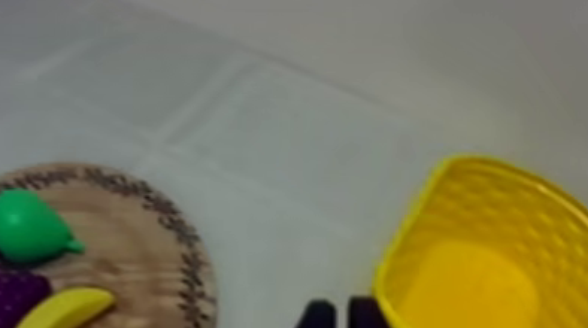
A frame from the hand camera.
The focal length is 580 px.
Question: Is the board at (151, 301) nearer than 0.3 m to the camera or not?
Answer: No

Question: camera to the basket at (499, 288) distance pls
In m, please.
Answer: About 0.526 m

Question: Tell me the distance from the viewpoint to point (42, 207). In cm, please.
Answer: About 48.0 cm

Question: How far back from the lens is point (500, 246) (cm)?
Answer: About 54.2 cm

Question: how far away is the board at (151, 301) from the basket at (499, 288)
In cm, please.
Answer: About 32.4 cm

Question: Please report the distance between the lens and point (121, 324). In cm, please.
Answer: About 45.9 cm

